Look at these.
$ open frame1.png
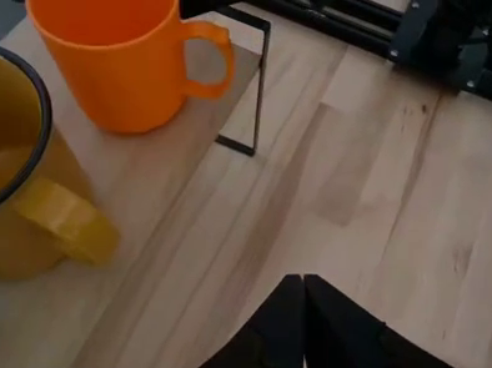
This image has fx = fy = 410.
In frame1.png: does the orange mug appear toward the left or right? left
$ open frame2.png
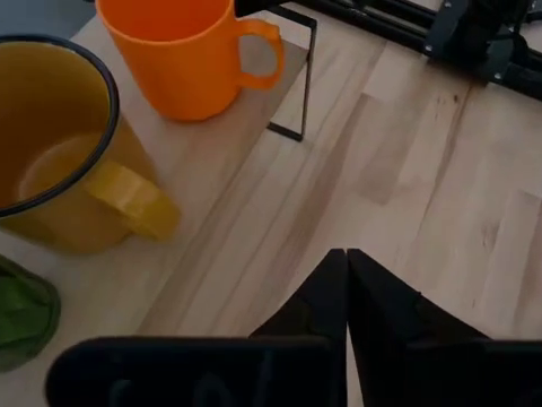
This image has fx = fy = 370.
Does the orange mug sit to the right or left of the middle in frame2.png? left
